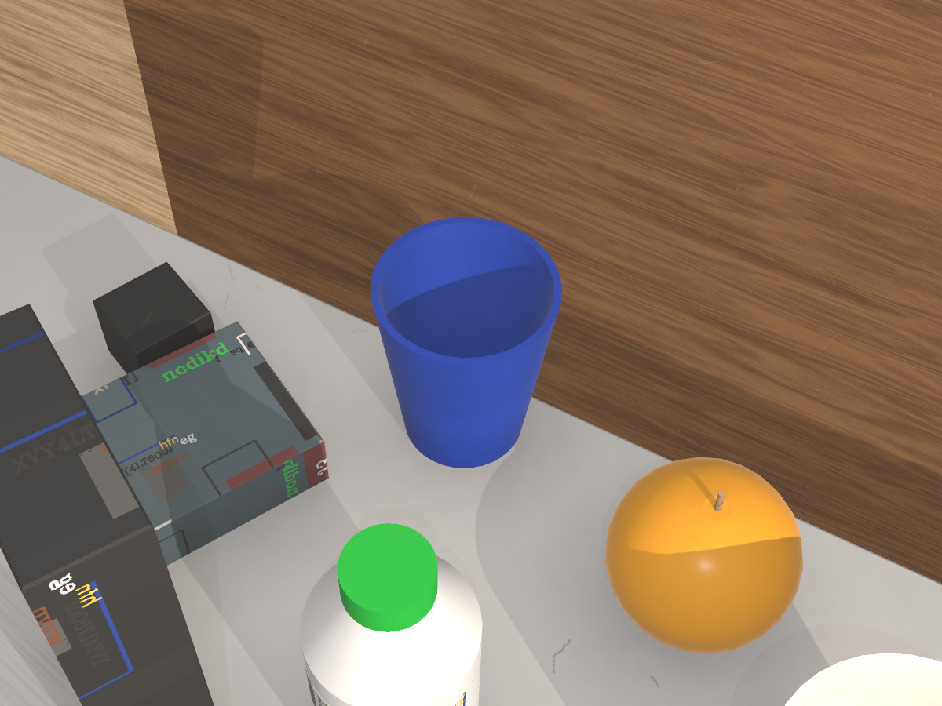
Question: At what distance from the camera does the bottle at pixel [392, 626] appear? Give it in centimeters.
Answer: 40.6

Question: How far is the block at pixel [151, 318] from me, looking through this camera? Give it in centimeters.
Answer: 58.1

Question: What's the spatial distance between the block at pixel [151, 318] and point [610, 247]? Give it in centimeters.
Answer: 37.9

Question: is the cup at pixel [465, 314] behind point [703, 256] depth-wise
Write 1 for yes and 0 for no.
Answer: 0

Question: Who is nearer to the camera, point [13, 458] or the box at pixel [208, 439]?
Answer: point [13, 458]

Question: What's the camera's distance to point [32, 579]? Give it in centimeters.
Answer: 34.1

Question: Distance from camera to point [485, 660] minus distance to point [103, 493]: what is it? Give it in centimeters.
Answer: 17.2

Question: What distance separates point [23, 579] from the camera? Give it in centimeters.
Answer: 34.1

